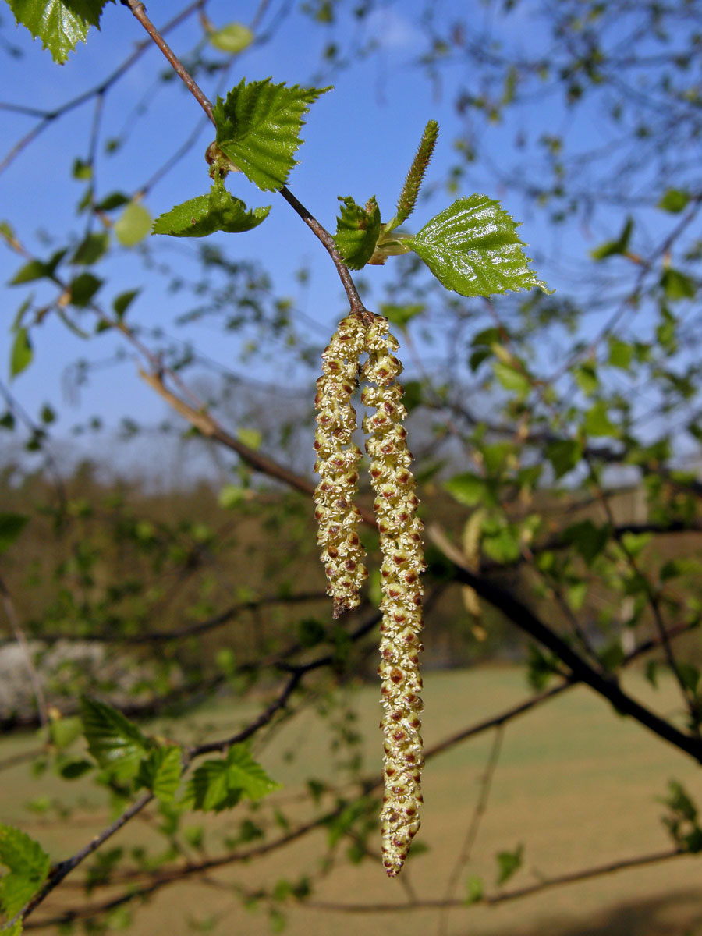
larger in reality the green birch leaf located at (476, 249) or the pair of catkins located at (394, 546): pair of catkins
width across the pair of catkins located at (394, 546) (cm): 1.2
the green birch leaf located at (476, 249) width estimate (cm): 1.3
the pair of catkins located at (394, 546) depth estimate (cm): 13.2
